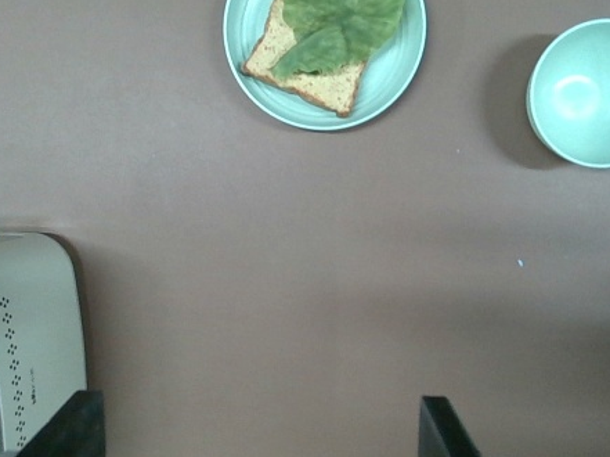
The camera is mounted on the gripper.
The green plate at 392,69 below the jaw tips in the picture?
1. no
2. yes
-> 1
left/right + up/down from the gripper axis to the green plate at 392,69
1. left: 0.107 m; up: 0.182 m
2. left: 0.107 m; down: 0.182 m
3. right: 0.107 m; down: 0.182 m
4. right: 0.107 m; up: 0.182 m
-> 4
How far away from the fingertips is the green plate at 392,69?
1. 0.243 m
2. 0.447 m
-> 2
